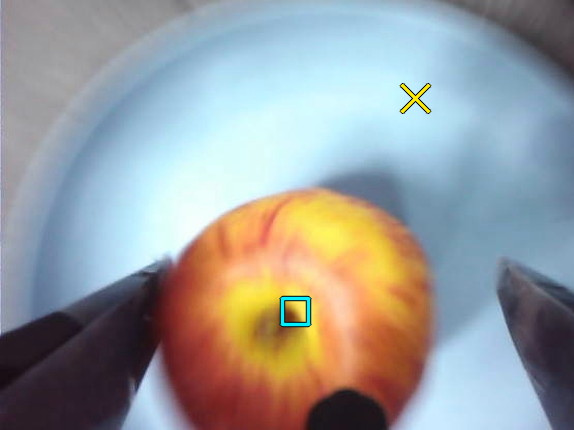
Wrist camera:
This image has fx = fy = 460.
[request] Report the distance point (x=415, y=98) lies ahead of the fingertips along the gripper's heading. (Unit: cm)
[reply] 4.7 cm.
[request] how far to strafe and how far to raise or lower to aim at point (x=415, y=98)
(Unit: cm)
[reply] Translate 2.4 cm right and 4.2 cm up.
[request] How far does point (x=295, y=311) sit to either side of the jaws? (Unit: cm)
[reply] About 1.0 cm left.
